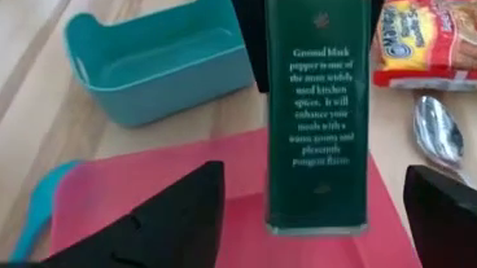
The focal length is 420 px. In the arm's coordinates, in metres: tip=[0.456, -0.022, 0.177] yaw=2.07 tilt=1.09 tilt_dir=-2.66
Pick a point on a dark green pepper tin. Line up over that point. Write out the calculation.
Dark green pepper tin: at (315, 88)
Where the gripper would land: (312, 221)
Offset right in the picture ≈ 0.001 m
Offset up in the picture ≈ 0.027 m
Picture right, in the arm's axes = (cos(yaw), sin(yaw)) = (cos(2.07), sin(2.07)) = (-0.479, 0.878)
Picture up, in the arm's axes = (-sin(yaw), cos(yaw)) = (-0.878, -0.479)
Move = offset right × picture right + offset up × picture up = 0.001 × (-0.479, 0.878) + 0.027 × (-0.878, -0.479) = (-0.024, -0.012) m
Goal = tip + move = (0.456, -0.022) + (-0.024, -0.012) = (0.432, -0.034) m
Length of the move = √((-0.024)² + (-0.012)²) = 0.027 m
Lined up before moving (within 0.02 m)? 0.027 ≥ 0.02, so no
